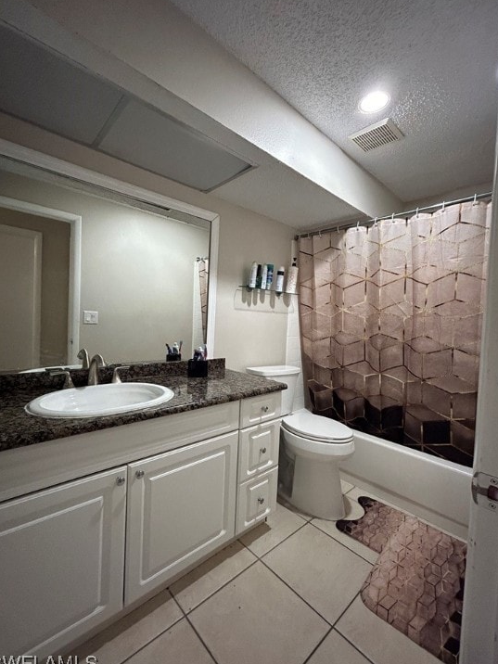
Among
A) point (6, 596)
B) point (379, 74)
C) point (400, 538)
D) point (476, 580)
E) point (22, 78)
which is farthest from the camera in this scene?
point (400, 538)

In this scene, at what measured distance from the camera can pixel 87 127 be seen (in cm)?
108

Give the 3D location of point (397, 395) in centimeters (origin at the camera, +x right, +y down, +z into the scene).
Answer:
(99, 42, 173)

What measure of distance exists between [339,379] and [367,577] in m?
1.09

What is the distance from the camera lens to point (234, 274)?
1791mm

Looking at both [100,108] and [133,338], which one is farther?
[133,338]

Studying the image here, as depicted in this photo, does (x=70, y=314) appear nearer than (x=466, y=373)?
Yes

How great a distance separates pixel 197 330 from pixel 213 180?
88 centimetres

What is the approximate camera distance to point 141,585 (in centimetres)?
100

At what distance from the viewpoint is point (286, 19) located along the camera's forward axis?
2.92ft

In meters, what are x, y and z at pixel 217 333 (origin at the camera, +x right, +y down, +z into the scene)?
(-0.21, 0.01, 1.74)

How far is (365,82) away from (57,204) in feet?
4.76

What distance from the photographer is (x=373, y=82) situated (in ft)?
3.58

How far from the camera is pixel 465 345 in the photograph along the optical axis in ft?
4.83

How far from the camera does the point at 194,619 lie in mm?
1027

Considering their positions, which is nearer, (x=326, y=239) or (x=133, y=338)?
(x=133, y=338)

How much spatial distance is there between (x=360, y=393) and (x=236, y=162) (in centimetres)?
167

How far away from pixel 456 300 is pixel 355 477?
1367mm

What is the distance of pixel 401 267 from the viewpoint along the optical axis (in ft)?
5.55

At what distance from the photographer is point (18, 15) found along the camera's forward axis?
710 millimetres

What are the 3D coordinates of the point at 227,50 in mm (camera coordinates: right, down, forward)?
(-83, -1111, 1008)

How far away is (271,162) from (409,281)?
1130 millimetres

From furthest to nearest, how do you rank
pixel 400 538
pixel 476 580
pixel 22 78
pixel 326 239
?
pixel 326 239, pixel 400 538, pixel 22 78, pixel 476 580
